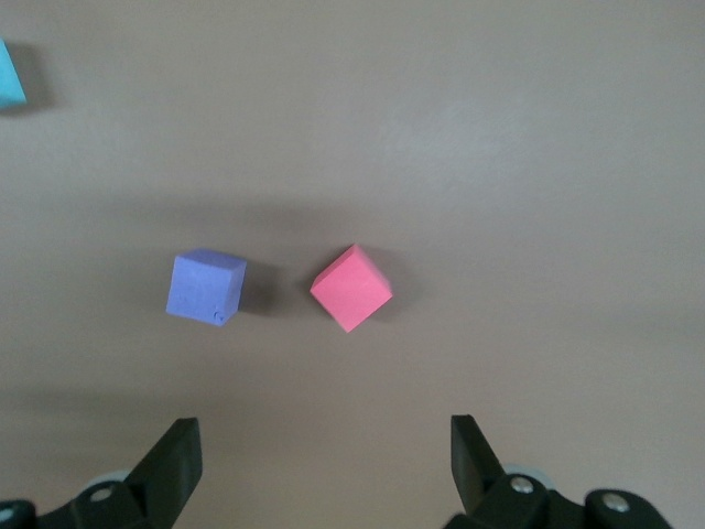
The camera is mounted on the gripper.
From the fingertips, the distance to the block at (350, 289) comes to 27 centimeters.
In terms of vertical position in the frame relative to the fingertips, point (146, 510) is further down.
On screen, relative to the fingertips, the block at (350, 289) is higher.
